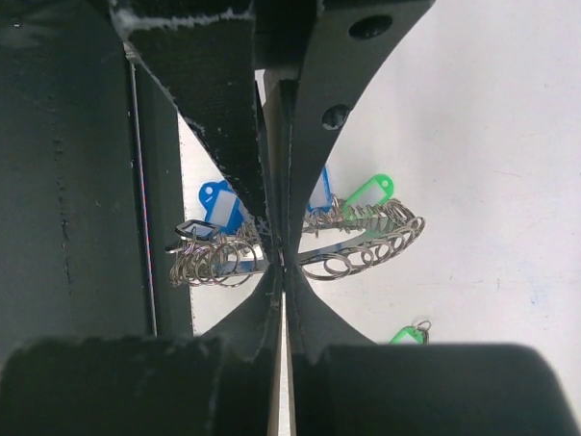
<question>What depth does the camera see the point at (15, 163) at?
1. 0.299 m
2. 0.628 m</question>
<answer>1</answer>
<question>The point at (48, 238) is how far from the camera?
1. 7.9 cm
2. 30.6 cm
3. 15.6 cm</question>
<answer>2</answer>
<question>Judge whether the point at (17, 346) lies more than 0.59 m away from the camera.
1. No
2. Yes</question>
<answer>1</answer>
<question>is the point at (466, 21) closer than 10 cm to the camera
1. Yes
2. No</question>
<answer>2</answer>
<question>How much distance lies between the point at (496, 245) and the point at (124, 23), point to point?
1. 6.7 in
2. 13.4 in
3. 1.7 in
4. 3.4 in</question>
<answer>2</answer>
